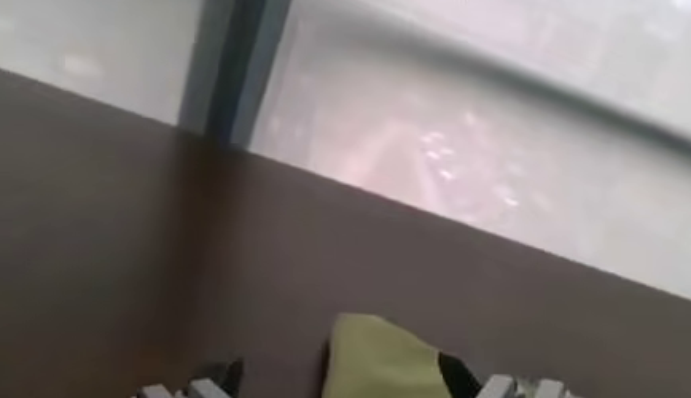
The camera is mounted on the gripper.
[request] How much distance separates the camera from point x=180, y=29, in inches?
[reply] It's roughly 25.9 inches from the lens.
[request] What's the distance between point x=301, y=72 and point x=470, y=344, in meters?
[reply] Close to 0.462 meters.
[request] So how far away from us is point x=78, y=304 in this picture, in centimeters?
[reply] I'd say 26.3 centimeters.
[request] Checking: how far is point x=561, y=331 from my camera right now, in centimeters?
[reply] 43.0 centimeters, roughly.
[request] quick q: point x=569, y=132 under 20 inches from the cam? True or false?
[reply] False
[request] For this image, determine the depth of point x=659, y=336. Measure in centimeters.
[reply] Approximately 49.2 centimeters.
